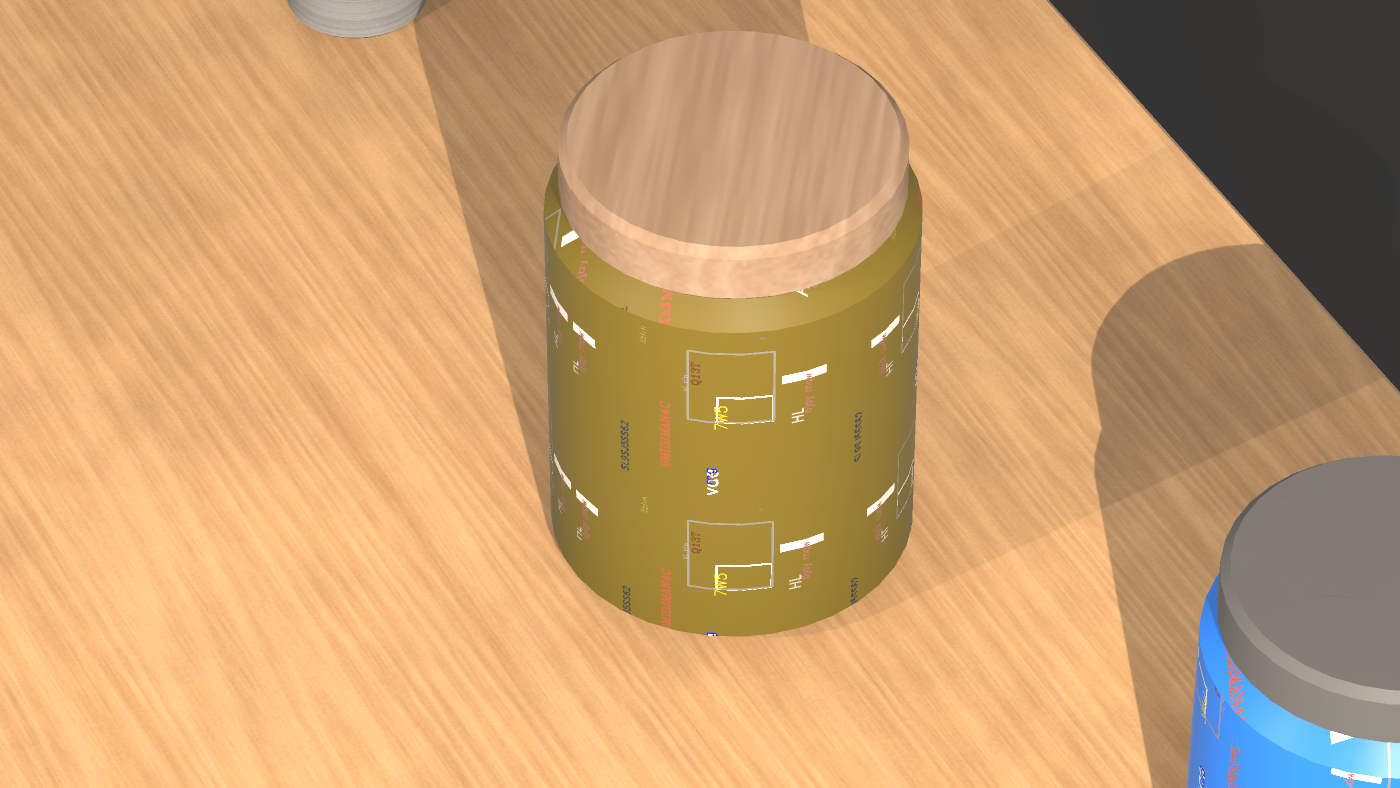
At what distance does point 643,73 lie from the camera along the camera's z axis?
1.309 meters

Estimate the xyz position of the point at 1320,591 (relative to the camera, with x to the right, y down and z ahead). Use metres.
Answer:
(0.126, 0.040, 1.208)

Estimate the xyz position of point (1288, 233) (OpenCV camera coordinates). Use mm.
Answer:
(194, -53, 1958)

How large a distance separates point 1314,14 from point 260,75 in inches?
19.80

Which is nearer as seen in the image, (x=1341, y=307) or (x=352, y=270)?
(x=352, y=270)

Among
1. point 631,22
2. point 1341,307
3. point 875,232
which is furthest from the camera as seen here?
point 1341,307

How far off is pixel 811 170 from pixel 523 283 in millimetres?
167

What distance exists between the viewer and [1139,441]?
139.5 cm

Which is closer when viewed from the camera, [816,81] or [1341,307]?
[816,81]

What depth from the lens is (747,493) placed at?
130.9 cm

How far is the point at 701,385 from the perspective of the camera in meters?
1.288

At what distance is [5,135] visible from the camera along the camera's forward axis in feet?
4.846

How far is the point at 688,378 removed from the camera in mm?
1287

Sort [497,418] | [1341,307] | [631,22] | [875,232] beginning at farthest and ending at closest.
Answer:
1. [1341,307]
2. [631,22]
3. [497,418]
4. [875,232]

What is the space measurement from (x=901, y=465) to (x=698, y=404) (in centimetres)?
6.6

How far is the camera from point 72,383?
141.0cm

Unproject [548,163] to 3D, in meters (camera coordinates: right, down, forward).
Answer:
(-0.037, -0.057, 1.469)

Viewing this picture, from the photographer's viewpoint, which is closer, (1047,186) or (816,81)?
(816,81)

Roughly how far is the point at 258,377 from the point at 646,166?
0.534 ft

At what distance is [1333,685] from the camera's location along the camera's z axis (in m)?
1.190

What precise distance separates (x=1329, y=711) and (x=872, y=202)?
16.2 cm

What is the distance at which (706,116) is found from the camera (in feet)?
4.261

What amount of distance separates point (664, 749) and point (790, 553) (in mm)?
52
